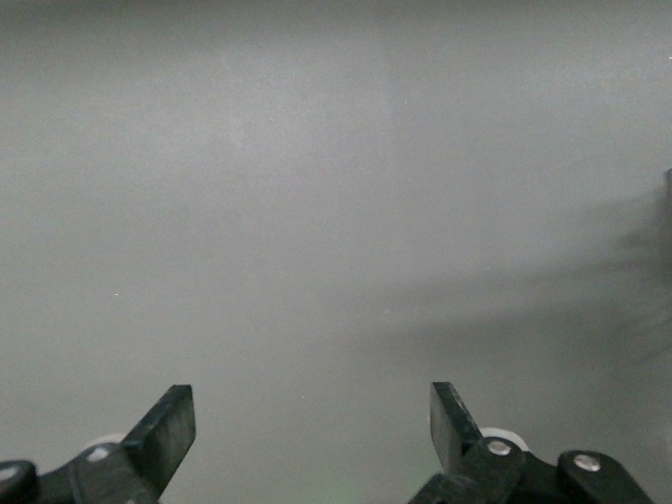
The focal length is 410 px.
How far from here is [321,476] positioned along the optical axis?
0.642 m

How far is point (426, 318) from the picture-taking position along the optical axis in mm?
595

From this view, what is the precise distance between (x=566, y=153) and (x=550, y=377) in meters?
0.326

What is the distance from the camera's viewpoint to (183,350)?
2.014 feet

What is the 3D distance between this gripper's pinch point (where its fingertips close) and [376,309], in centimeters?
43.6

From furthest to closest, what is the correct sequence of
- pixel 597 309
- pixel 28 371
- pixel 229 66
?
pixel 28 371, pixel 597 309, pixel 229 66

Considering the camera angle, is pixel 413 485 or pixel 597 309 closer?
pixel 597 309

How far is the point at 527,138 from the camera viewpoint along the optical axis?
550 mm

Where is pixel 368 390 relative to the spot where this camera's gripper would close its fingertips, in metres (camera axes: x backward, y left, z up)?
(-0.451, -0.054, -0.140)

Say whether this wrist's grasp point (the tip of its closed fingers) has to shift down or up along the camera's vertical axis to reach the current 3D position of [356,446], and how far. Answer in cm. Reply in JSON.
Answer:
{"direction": "down", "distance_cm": 23.4}

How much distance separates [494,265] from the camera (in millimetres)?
580

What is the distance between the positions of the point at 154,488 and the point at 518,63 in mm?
601

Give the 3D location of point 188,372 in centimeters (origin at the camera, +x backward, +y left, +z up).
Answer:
(-62.0, 23.1, -17.7)

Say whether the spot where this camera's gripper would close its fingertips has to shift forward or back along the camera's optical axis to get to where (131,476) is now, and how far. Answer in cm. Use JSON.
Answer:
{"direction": "back", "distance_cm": 7.2}

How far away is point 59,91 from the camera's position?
0.557 meters

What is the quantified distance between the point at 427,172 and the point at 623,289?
0.330m

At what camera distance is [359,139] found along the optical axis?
1.825 feet

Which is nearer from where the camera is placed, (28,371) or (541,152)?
(541,152)

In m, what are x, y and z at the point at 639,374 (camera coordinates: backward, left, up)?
(-0.600, -0.448, -0.175)

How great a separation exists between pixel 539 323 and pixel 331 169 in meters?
0.375

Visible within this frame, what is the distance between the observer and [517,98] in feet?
1.777

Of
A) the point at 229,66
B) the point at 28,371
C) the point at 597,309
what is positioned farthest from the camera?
the point at 28,371

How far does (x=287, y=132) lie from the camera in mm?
558

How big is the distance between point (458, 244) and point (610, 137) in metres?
0.248

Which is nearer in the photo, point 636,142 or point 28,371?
point 636,142

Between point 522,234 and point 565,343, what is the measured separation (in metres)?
0.178

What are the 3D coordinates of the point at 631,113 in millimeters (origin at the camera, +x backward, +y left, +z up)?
(-541, -392, 191)
